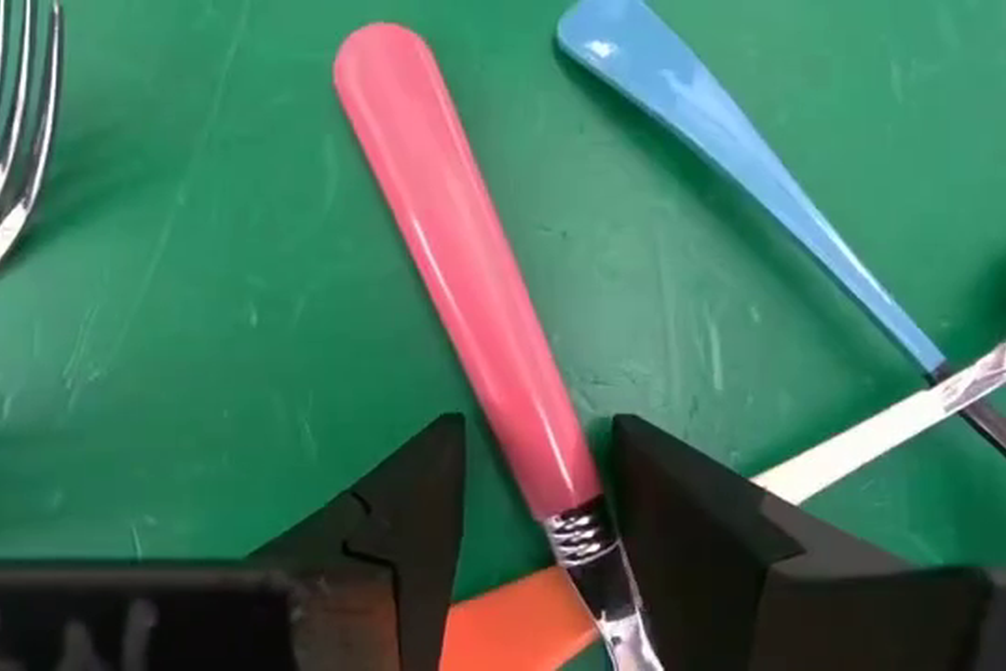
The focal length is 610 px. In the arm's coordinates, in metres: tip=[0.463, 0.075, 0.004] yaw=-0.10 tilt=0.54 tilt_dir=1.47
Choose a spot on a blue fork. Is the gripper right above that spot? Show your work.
Blue fork: pixel (615, 38)
Spot straight below the gripper: (540, 440)
Gap right in the picture ≈ 0.014 m
Gap up in the picture ≈ 0.073 m
Picture right, in the arm's axes = (cos(yaw), sin(yaw)) = (cos(-0.10), sin(-0.10)) = (0.995, -0.100)
Picture up, in the arm's axes = (-sin(yaw), cos(yaw)) = (0.100, 0.995)
Move = gap right · picture right + gap up · picture up = 0.014 · (0.995, -0.100) + 0.073 · (0.100, 0.995) = (0.021, 0.071) m
New position = tip + move = (0.463, 0.075) + (0.021, 0.071) = (0.484, 0.146) m
Length of the move = √(0.021² + 0.071²) = 0.074 m
Lined up (within 0.02 m)? 0.074 ≥ 0.02, so no
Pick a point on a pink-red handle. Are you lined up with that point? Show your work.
Pink-red handle: pixel (395, 101)
Spot straight below the gripper: (540, 440)
Gap right in the picture ≈ -0.025 m
Gap up in the picture ≈ 0.056 m
Picture right, in the arm's axes = (cos(yaw), sin(yaw)) = (cos(-0.10), sin(-0.10)) = (0.995, -0.100)
Picture up, in the arm's axes = (-sin(yaw), cos(yaw)) = (0.100, 0.995)
Move = gap right · picture right + gap up · picture up = -0.025 · (0.995, -0.100) + 0.056 · (0.100, 0.995) = (-0.019, 0.058) m
New position = tip + move = (0.463, 0.075) + (-0.019, 0.058) = (0.444, 0.133) m
Length of the move = √((-0.019)² + 0.058²) = 0.061 m
Lined up (within 0.02 m)? 0.061 ≥ 0.02, so no
